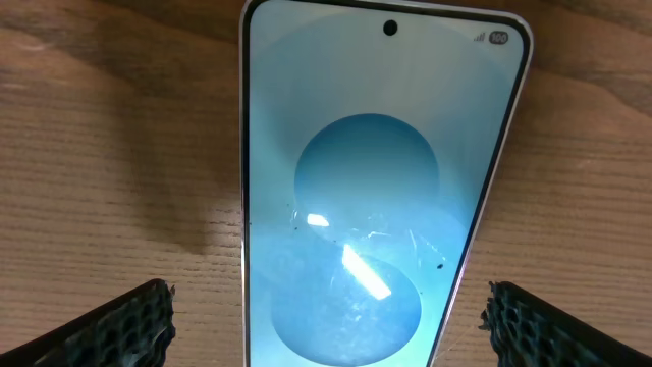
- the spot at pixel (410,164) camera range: 92mm
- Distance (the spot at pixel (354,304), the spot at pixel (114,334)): 68mm
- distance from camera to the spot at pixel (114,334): 73mm
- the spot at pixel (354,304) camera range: 111mm
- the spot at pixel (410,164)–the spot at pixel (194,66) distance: 64mm
